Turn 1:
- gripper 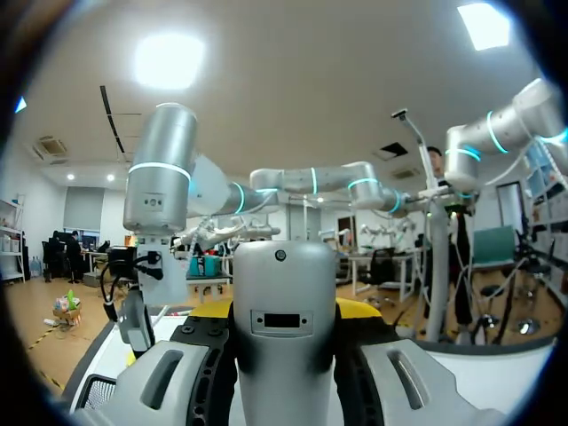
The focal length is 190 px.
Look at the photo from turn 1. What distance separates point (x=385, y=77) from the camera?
135 centimeters

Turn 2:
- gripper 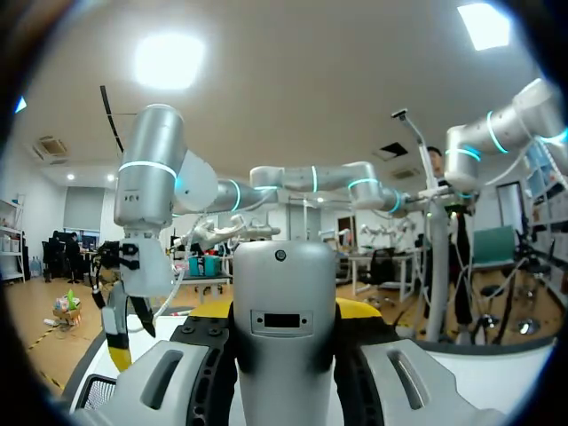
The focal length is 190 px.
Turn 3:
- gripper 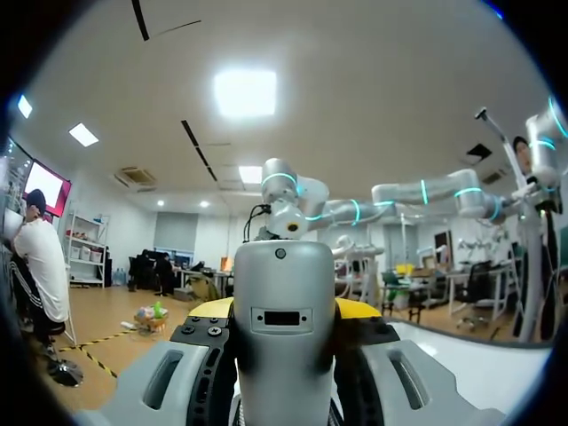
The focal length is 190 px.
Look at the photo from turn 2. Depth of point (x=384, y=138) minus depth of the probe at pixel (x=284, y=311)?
248 centimeters

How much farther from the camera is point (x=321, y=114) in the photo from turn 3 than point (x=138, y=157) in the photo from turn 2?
173 centimeters

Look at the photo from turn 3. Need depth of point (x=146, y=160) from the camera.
254 centimeters

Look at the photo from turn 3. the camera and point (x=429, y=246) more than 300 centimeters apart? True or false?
true

